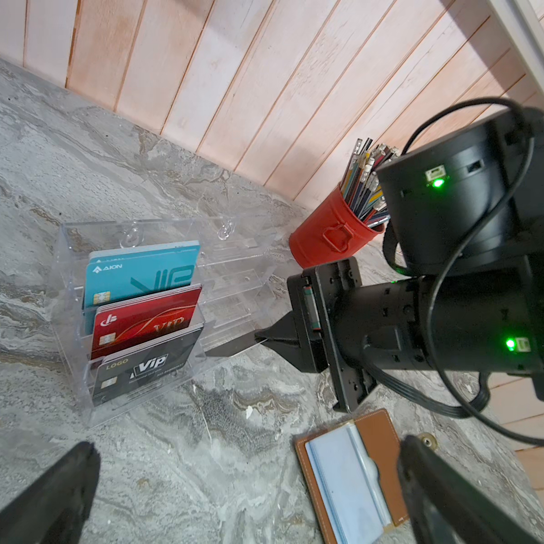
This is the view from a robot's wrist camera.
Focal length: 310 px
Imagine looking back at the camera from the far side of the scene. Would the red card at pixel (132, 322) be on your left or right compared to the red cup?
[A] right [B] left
[A] right
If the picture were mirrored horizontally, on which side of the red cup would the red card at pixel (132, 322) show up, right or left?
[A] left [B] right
[B] right
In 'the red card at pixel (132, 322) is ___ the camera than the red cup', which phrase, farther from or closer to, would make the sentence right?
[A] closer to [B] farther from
[A] closer to
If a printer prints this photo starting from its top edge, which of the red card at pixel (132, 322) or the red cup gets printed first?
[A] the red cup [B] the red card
[A] the red cup
